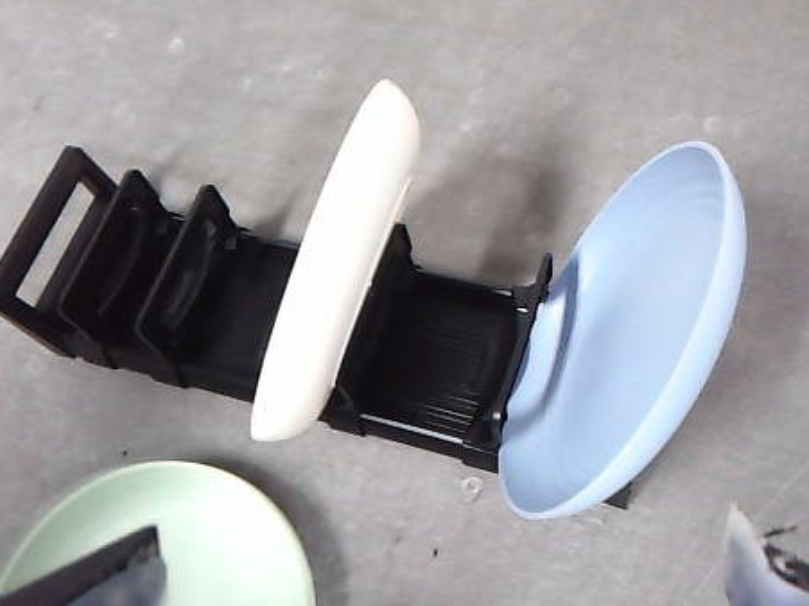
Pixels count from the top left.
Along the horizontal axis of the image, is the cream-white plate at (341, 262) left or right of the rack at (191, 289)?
right

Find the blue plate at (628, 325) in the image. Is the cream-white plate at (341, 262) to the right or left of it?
left

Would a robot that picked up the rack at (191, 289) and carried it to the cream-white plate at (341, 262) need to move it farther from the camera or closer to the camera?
closer

